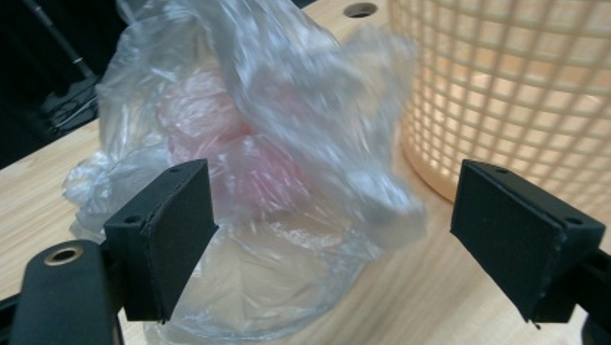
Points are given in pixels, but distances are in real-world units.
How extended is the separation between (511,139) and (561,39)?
58 mm

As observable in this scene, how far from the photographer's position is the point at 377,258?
23.3 cm

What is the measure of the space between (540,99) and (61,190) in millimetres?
406

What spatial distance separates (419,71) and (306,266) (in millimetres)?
147

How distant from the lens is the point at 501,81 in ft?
0.500

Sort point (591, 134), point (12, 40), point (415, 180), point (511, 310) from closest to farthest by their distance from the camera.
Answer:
point (591, 134) → point (511, 310) → point (415, 180) → point (12, 40)

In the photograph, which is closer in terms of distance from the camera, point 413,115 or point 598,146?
point 598,146

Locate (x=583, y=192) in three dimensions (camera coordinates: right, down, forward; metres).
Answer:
(0.159, 0.011, 0.181)

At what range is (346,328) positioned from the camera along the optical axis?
0.682 ft

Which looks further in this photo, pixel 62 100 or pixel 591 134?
pixel 62 100

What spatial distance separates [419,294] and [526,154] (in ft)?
0.360

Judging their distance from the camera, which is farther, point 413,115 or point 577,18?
point 413,115

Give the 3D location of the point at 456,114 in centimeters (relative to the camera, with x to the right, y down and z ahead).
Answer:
(8.7, -3.3, 18.3)

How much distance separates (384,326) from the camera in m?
0.205

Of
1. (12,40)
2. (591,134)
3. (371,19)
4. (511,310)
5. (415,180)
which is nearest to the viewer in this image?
(591,134)

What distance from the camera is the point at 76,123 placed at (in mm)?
1477

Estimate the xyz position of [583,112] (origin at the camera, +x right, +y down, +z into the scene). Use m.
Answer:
(0.125, -0.027, 0.142)

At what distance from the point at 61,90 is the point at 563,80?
2.126 meters

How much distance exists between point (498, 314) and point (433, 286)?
0.040 meters

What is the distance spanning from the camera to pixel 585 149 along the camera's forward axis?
156 millimetres

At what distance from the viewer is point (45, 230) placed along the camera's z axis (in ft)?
0.971

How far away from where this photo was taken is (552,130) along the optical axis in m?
0.155

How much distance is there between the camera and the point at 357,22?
45.5 centimetres
